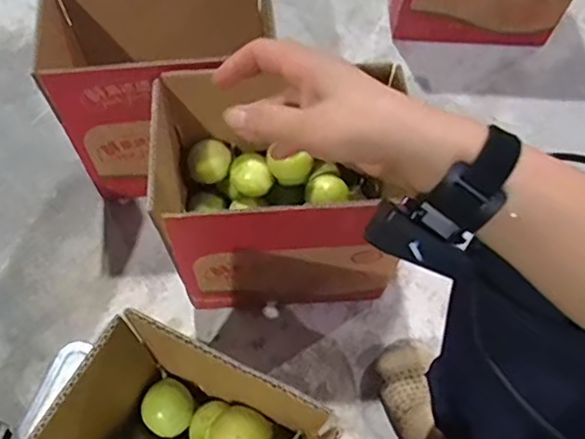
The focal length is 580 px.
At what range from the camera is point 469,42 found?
0.999 meters

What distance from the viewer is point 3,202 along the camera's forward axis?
865mm

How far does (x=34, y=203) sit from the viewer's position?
2.845 ft

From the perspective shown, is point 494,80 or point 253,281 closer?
point 253,281

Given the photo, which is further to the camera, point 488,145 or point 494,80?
point 494,80

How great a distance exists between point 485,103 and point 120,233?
0.626m

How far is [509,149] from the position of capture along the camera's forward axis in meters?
0.345

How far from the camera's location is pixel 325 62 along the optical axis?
0.348 metres

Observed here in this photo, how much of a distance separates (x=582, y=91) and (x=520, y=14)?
0.209 m

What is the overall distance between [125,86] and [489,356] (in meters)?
0.475

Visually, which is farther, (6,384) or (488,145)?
(6,384)

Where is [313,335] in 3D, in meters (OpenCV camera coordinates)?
(0.029, 0.159, 0.799)

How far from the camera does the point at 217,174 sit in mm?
724

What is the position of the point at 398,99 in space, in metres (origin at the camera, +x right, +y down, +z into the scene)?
(0.061, -0.069, 0.342)

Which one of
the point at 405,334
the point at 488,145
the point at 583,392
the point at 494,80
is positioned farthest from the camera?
the point at 494,80

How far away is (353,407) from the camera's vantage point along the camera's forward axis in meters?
0.758

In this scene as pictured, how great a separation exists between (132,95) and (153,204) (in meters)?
0.178

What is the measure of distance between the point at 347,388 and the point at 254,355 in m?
0.132

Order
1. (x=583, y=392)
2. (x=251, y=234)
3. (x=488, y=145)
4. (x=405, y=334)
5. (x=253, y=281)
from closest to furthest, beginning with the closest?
1. (x=488, y=145)
2. (x=583, y=392)
3. (x=251, y=234)
4. (x=253, y=281)
5. (x=405, y=334)

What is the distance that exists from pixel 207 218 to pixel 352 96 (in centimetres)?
27.2

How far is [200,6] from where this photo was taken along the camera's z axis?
2.441ft

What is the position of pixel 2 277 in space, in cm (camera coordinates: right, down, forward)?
(-42.1, 8.4, 81.8)

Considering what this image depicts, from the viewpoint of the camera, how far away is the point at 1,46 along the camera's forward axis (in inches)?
39.93
